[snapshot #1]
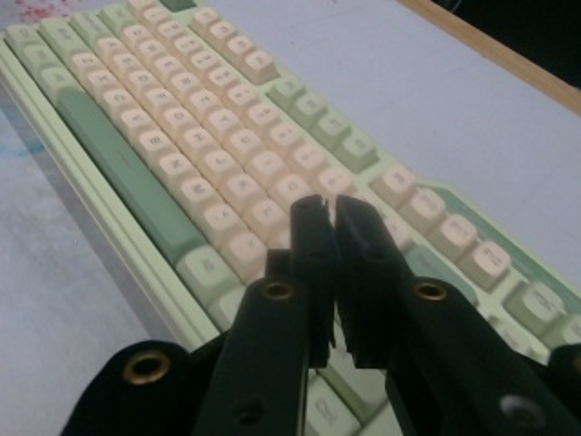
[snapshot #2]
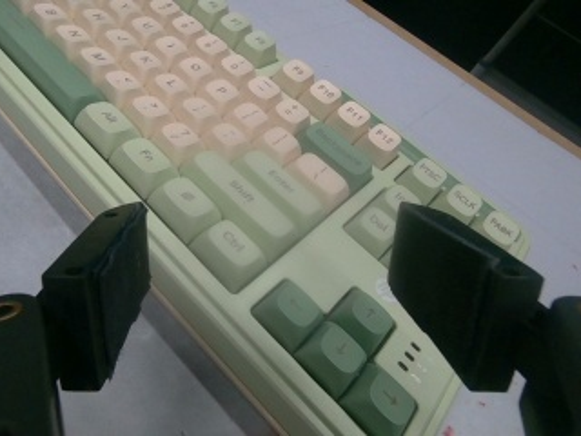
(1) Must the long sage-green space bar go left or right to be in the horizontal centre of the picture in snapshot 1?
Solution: right
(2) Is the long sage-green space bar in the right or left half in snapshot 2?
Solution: left
